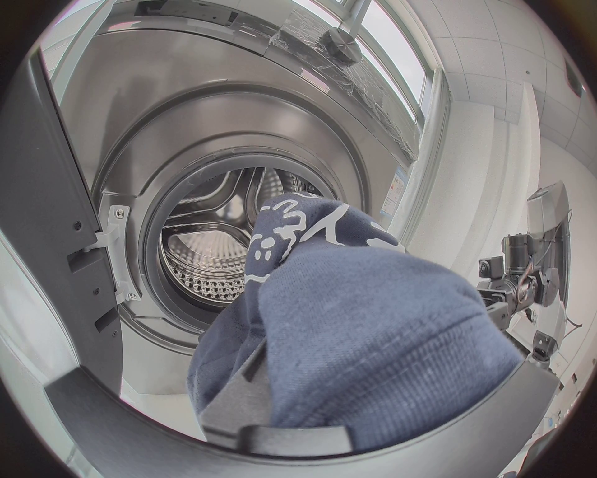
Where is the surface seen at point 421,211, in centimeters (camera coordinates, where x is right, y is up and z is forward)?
(165.5, 35.7, 181.8)

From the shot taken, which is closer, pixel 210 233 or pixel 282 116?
pixel 282 116

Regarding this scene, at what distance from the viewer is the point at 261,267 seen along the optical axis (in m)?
0.108

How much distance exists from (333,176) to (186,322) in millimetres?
330

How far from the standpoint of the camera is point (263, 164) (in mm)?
171

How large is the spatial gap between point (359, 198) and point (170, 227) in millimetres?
497

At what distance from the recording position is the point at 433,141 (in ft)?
4.391

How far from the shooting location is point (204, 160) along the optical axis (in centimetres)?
14.0

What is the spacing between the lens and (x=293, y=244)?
105 millimetres

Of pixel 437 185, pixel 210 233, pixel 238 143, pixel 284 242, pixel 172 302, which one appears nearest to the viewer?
pixel 284 242

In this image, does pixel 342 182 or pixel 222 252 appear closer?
pixel 342 182

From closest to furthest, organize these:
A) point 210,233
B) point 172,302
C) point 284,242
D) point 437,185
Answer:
point 284,242 → point 172,302 → point 210,233 → point 437,185

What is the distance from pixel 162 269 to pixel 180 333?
11.8 centimetres

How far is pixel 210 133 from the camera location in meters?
0.134

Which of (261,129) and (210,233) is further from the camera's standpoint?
(210,233)

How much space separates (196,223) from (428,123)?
2.355 metres

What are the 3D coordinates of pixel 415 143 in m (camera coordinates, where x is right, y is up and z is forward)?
(0.269, 0.219, 0.286)

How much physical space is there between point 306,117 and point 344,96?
6.8 cm

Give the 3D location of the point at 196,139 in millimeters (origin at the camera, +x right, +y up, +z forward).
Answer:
(-102, 100, 130)

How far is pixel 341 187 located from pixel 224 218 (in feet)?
1.167

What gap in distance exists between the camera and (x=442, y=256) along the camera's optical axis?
1.688m

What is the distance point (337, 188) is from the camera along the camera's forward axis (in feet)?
0.812

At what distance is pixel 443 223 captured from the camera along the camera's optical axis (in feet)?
5.510
